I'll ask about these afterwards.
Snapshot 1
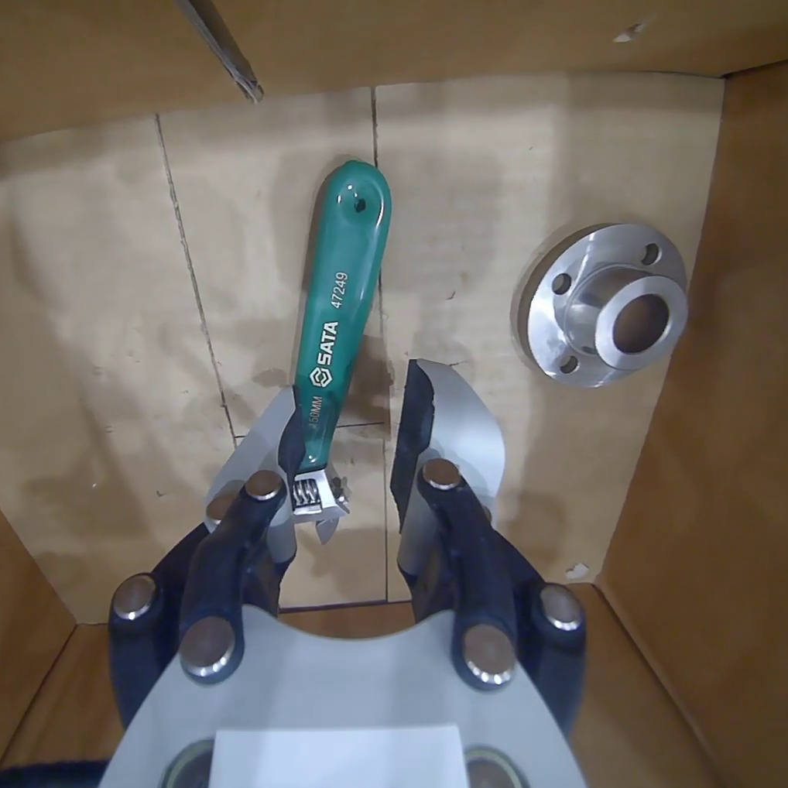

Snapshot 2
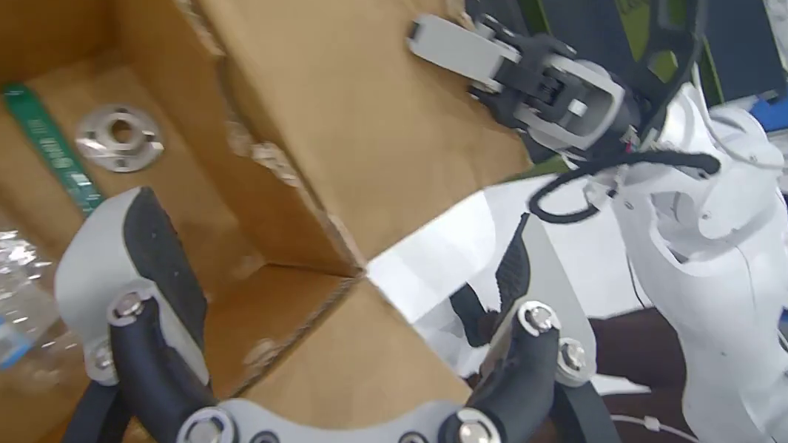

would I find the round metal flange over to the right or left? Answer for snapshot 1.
right

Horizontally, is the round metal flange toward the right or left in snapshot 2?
left

